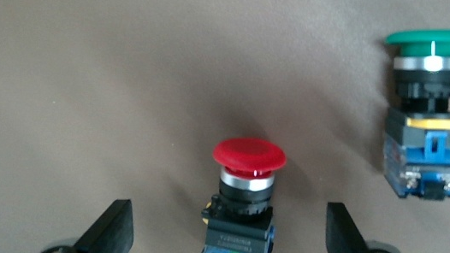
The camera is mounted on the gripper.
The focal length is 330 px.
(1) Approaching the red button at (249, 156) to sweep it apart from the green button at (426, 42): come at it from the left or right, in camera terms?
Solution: Right.
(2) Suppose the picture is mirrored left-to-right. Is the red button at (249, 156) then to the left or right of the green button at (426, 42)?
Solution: Right.
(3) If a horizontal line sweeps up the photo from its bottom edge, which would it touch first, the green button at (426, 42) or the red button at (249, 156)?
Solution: The red button.
